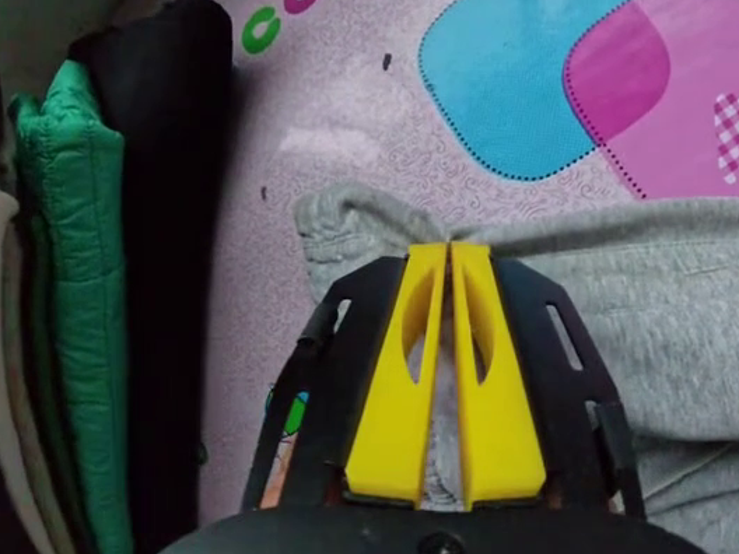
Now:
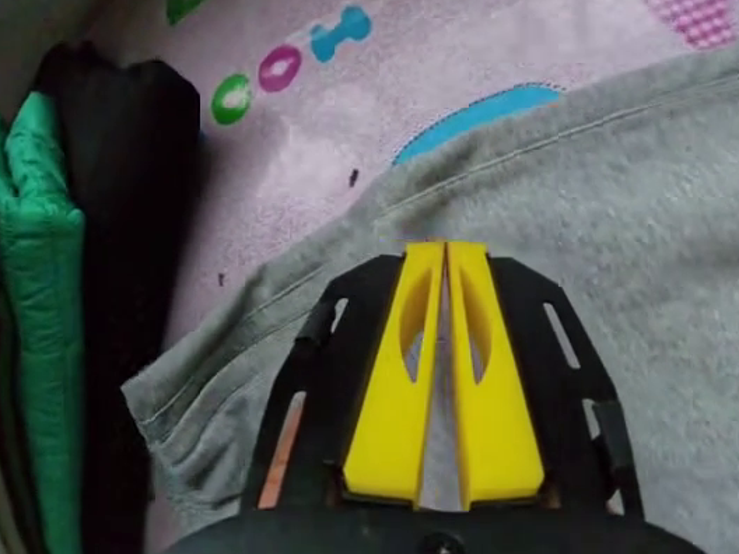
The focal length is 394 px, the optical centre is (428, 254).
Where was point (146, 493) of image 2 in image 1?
[197, 455]
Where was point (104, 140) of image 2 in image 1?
[142, 67]
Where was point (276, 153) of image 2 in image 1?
[308, 61]
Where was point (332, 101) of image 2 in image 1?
[357, 5]
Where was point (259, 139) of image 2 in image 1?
[291, 55]
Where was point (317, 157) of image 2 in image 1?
[349, 55]
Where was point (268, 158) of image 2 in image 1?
[301, 68]
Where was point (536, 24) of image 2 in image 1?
out of view
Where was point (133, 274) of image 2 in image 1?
[175, 195]
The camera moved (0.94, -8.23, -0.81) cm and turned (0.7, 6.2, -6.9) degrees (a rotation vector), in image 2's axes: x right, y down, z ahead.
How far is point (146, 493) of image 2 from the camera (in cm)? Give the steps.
Match in image 1: (197, 455)
Lens distortion: too large to triangulate
Depth: about 31.5 cm
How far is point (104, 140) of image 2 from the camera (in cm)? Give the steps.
Match in image 1: (142, 67)
Lens distortion: too large to triangulate
Depth: about 21.4 cm
